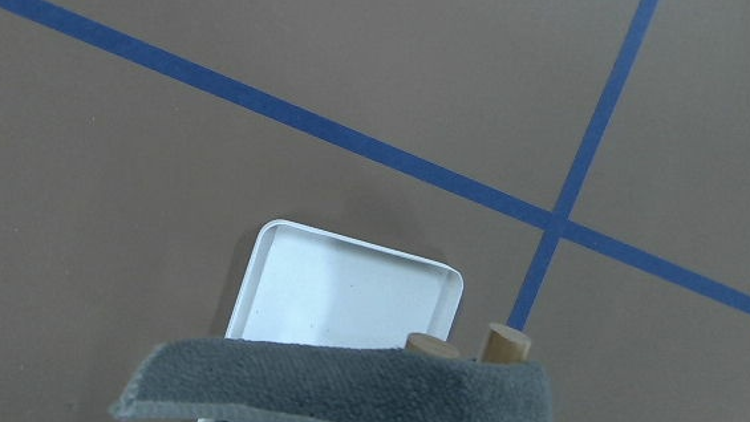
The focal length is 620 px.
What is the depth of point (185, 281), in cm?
28.5
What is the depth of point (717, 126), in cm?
34.2
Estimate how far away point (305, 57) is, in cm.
28.8
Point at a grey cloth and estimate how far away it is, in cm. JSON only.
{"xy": [344, 397], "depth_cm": 16.1}
